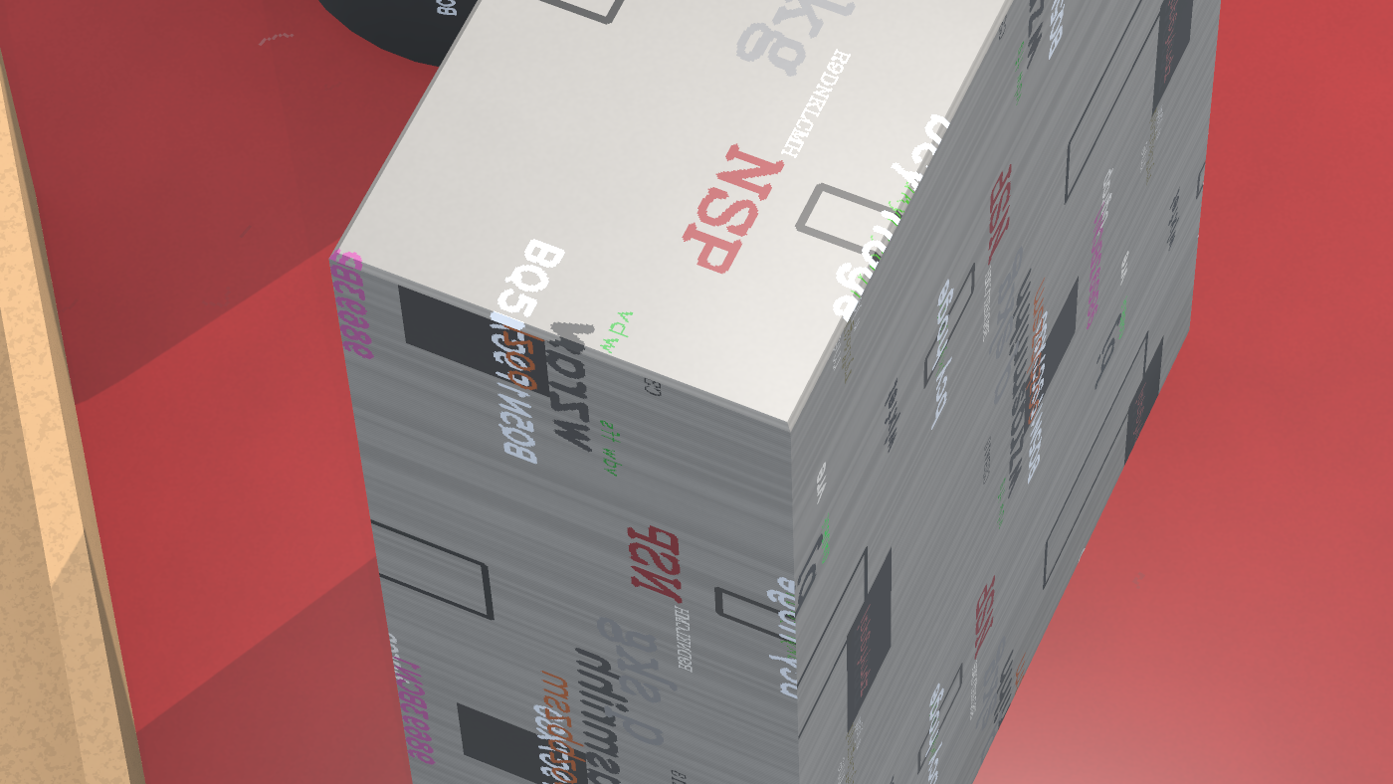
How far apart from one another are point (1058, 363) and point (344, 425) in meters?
0.151

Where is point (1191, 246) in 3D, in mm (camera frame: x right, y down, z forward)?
(81, -24, 890)

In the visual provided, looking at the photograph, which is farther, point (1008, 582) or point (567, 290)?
point (1008, 582)

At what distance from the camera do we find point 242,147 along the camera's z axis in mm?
944

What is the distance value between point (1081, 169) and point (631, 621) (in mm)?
104

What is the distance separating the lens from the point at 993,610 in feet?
2.746

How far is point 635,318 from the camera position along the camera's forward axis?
0.671 metres

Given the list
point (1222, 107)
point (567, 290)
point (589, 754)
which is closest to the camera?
point (567, 290)

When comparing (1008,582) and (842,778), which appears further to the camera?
(1008,582)

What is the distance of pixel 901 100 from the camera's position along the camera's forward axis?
68.6cm

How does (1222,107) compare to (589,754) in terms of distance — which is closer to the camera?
(589,754)

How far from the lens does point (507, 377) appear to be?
0.683 meters

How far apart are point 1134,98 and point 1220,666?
0.127 meters

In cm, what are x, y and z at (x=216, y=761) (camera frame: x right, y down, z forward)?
(-7.8, 6.0, 88.2)

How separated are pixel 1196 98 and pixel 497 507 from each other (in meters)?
0.179

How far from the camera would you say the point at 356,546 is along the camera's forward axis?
2.959ft

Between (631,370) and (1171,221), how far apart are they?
0.215m

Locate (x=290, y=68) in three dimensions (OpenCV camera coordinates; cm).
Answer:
(-7.1, -5.7, 95.2)

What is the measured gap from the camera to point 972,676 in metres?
0.840

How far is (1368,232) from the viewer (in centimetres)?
92.8

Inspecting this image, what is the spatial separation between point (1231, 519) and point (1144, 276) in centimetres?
6.0

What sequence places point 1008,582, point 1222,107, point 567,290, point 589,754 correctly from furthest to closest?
point 1222,107 > point 1008,582 > point 589,754 > point 567,290

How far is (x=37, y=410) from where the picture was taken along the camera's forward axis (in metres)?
0.829
